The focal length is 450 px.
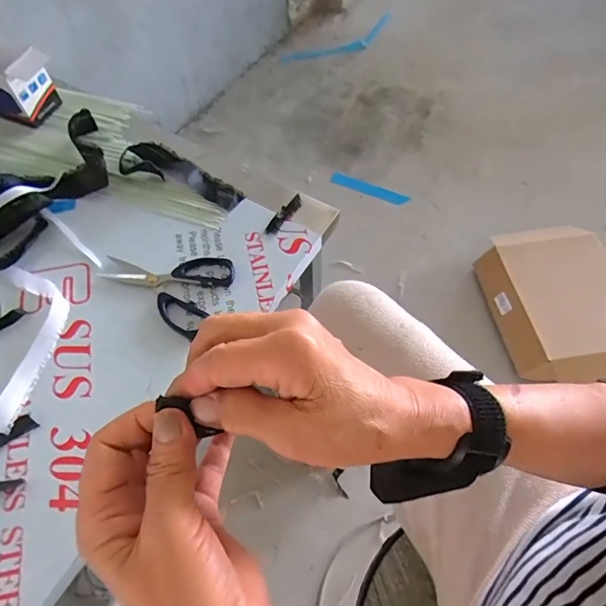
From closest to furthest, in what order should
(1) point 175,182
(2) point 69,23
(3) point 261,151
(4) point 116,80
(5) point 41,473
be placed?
(5) point 41,473
(1) point 175,182
(2) point 69,23
(4) point 116,80
(3) point 261,151

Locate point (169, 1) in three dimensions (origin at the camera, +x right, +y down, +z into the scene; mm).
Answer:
(-354, -799, 1188)

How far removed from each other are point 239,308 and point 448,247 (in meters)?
0.786

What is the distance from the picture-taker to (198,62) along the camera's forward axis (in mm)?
1351

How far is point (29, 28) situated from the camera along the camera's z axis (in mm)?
976

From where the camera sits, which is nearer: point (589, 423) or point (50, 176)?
point (589, 423)

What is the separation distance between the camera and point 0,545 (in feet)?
1.520

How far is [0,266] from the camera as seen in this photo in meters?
0.626

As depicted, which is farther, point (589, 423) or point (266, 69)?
point (266, 69)

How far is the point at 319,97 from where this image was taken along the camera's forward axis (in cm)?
148.7

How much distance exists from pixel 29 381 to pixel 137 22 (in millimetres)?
1001

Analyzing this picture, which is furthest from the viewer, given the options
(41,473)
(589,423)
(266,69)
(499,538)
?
(266,69)

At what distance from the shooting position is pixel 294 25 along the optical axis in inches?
66.51

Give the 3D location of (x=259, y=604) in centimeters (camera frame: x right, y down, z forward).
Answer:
(-2.1, 14.7, 21.9)

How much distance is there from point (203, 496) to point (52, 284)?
455 mm

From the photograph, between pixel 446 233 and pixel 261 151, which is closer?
pixel 446 233

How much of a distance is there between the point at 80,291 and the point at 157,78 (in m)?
0.897

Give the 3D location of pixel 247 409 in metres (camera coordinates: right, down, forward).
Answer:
(-0.027, 0.053, 0.223)

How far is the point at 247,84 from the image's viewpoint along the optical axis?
60.88 inches

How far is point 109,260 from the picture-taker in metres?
0.637

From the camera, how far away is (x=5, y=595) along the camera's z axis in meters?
0.441

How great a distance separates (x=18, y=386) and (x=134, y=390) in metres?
0.142

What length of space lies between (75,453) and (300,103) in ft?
4.293
